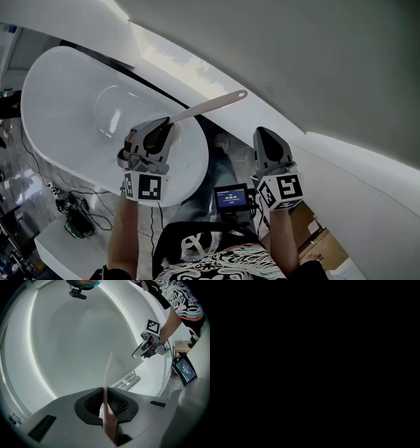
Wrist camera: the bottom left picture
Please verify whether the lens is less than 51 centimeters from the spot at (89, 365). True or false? true
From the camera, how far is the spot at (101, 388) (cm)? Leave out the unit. 10.2
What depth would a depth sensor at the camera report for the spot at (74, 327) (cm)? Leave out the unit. 22.5
